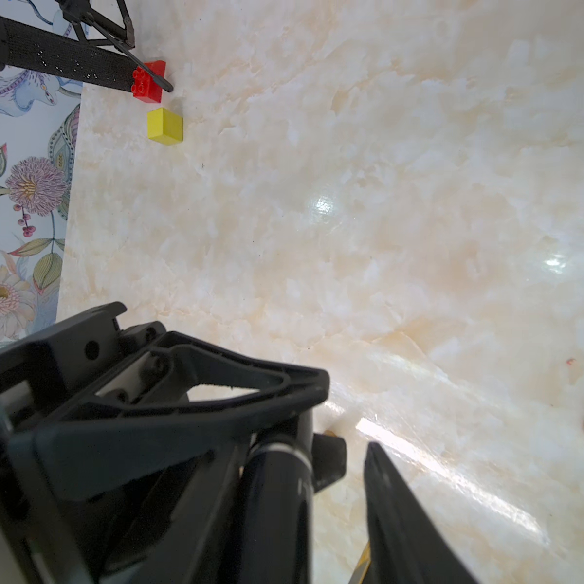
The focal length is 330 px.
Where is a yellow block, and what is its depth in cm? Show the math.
Pixel: (163, 122)
Endpoints: (147, 126), (182, 126)
Span in pixels = 182 - 147 = 35 px
Real span ≈ 4.0 cm
Depth = focal length × real span / span in pixels = 330 × 4.0 / 35 = 37.7 cm
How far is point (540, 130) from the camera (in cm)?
22.0
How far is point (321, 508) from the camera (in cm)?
31.2
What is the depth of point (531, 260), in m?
0.223
